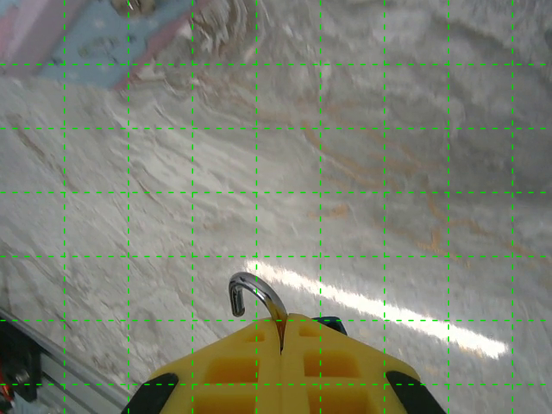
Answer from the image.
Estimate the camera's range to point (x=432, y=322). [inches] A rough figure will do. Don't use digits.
six inches
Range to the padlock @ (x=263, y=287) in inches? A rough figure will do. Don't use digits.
four inches
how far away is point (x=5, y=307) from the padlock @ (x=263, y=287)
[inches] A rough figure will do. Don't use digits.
seventeen inches
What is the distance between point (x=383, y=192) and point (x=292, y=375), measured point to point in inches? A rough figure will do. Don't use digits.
five inches
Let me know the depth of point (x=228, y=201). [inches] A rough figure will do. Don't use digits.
eight inches
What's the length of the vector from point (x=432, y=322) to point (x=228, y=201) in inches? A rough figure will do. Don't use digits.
five inches
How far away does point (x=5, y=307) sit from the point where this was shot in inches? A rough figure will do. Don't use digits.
fifteen inches
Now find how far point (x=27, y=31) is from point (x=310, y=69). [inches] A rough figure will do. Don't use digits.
five inches
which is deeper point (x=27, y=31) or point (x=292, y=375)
point (x=27, y=31)
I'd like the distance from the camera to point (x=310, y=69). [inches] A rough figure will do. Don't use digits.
seven inches
